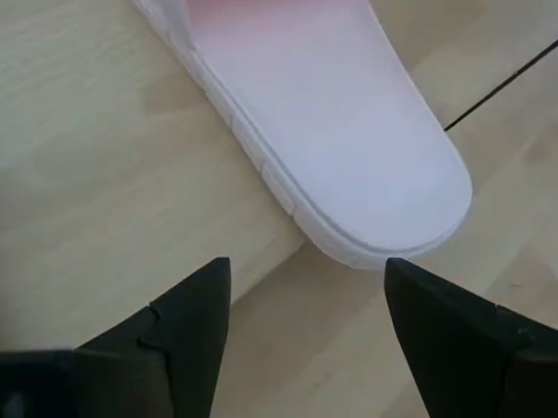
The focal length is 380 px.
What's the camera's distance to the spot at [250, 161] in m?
0.178 m
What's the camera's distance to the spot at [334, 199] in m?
0.148 m
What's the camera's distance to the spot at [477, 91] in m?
0.293 m
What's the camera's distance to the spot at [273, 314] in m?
0.204 m
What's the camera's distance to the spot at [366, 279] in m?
0.224 m
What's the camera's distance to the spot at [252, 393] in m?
0.190 m
